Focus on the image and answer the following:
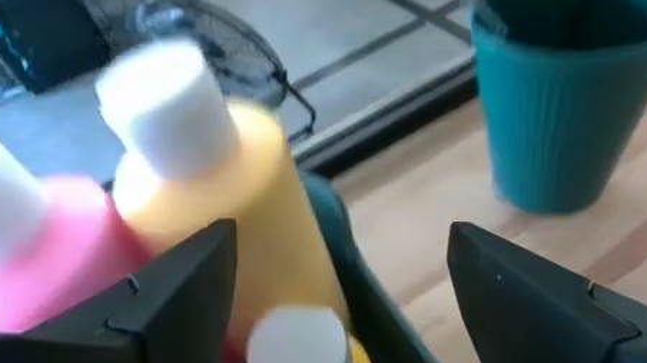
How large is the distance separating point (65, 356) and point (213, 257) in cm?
4.4

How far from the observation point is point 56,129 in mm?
2060

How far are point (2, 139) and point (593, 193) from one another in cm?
251.4

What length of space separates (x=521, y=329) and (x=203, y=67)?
0.082 m

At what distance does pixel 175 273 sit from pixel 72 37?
2744 millimetres

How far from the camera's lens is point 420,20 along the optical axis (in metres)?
2.014

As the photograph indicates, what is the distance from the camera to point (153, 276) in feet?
0.243

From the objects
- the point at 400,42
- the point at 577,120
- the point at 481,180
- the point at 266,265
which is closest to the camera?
the point at 266,265

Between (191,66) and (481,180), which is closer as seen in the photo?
(191,66)

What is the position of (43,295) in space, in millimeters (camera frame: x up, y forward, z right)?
(-26, 103, -64)

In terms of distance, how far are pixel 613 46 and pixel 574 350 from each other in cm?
19.5

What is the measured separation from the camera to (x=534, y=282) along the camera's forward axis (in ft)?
0.246

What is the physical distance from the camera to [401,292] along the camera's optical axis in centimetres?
23.7

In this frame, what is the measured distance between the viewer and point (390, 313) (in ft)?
0.575

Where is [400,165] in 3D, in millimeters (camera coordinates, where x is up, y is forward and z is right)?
(11, 295, 48)

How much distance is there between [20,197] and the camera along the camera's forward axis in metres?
0.104

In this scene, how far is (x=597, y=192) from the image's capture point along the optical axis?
23.8cm

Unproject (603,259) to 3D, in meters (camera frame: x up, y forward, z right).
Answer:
(-0.037, 0.225, 0.132)

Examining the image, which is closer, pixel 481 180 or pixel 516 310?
pixel 516 310

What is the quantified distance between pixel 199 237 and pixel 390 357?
12.2 centimetres

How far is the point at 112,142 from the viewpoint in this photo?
1.885 m

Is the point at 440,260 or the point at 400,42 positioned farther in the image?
the point at 400,42

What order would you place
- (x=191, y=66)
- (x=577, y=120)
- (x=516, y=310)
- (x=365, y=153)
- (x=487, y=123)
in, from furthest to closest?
1. (x=365, y=153)
2. (x=487, y=123)
3. (x=577, y=120)
4. (x=191, y=66)
5. (x=516, y=310)
